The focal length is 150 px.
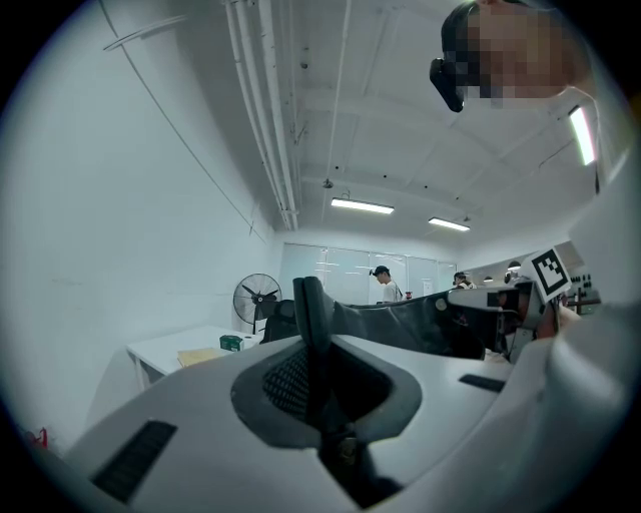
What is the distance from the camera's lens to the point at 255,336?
129.9 cm

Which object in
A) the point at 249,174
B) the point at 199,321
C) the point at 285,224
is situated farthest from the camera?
the point at 285,224

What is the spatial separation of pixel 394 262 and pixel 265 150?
12.465ft

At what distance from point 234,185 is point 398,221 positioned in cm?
413.3

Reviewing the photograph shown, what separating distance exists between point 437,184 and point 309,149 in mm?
3009

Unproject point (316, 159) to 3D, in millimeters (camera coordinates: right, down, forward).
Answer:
(-70, -2050, 2765)

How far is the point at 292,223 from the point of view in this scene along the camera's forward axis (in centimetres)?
359.5

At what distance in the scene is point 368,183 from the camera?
9.812 ft

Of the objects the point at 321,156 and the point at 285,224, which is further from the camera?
the point at 285,224

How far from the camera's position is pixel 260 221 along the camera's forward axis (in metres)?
2.74

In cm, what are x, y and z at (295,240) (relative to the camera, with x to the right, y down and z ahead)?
(-62.2, -46.8, 377.7)

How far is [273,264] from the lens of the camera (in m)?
3.62

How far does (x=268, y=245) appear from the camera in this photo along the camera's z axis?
3.44 metres

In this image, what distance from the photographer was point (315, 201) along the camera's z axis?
153.15 inches

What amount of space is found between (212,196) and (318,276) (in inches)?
111.63

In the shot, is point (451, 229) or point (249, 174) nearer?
point (249, 174)

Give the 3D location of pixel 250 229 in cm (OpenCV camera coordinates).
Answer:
(-115.2, -48.9, 234.4)

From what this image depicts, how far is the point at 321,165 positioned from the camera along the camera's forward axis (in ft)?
9.55

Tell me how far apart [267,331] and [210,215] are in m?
1.25

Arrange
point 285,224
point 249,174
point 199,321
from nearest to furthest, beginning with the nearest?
point 199,321 → point 249,174 → point 285,224

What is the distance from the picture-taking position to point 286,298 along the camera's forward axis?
3549 mm

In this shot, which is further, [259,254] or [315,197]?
[315,197]

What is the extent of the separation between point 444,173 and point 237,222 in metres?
4.14
